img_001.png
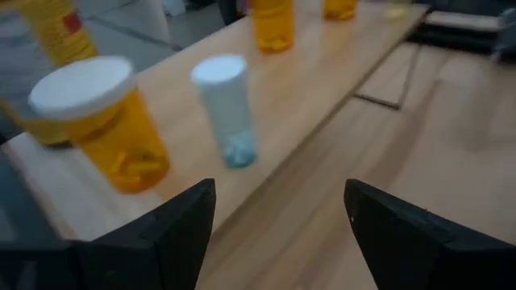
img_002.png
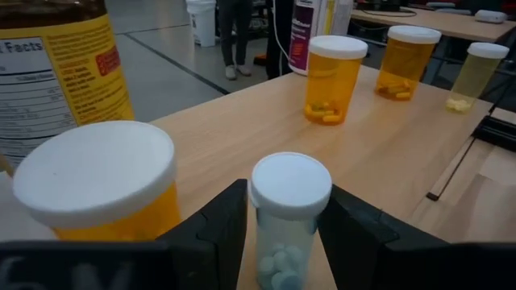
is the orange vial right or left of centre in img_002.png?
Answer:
Right.
